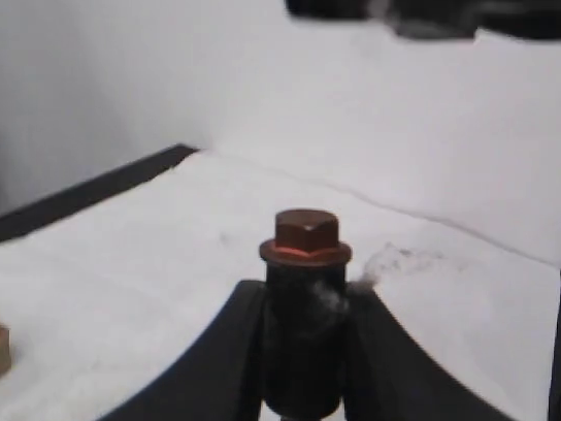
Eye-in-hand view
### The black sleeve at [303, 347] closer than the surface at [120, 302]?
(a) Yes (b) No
a

